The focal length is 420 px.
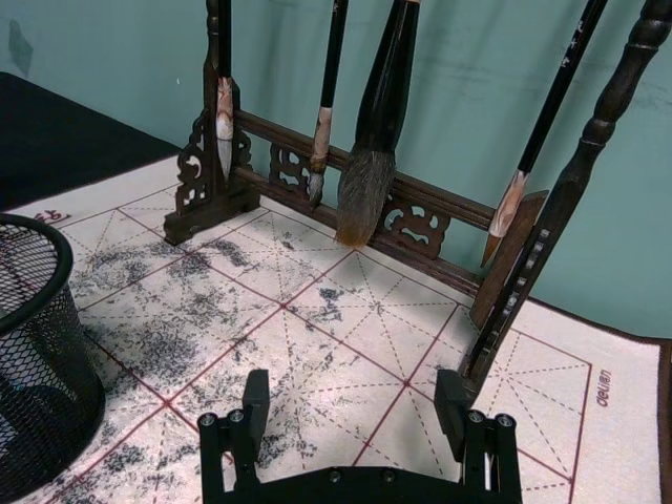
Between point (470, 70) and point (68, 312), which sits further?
point (470, 70)

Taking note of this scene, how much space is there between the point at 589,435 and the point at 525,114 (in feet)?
0.712

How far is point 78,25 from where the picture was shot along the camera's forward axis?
520 mm

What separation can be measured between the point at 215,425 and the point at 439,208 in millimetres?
175

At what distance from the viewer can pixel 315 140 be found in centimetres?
26.4

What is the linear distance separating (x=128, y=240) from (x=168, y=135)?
23.0 centimetres

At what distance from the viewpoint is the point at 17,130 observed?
478 millimetres

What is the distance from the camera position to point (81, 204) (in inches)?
14.67

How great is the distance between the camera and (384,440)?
225 mm

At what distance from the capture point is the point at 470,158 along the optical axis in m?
0.333

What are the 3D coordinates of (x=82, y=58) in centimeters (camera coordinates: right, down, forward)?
(-33.3, -25.8, 54.4)

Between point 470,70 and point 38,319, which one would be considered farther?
point 470,70

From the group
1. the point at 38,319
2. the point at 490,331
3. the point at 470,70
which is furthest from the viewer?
the point at 470,70

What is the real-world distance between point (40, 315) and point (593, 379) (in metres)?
0.319

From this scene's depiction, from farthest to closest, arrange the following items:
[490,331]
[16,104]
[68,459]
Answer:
1. [16,104]
2. [490,331]
3. [68,459]

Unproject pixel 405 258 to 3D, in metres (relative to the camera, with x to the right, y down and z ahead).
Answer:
(0.048, 0.005, 0.276)

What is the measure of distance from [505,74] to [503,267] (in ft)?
0.502

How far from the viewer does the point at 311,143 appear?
280 mm

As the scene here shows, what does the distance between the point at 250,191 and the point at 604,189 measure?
0.943 ft

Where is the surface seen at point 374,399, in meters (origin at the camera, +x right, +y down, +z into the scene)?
(0.024, 0.088, 0.245)

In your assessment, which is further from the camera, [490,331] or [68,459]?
[490,331]

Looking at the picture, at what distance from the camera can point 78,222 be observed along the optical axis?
35.0 cm

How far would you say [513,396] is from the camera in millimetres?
260
